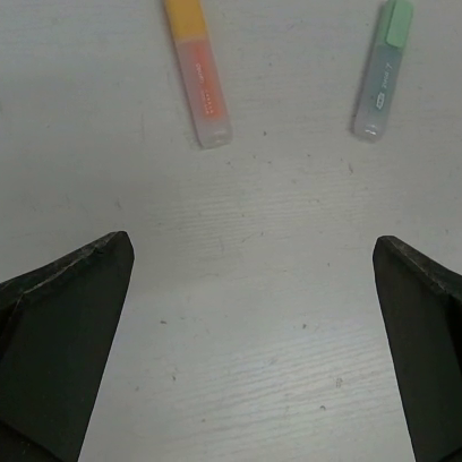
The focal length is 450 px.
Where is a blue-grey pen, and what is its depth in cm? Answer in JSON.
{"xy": [396, 11], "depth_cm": 34.2}
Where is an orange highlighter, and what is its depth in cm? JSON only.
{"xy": [213, 128], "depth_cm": 30.6}
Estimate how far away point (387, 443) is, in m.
0.30
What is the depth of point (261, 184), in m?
0.31
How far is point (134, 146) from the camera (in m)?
0.30
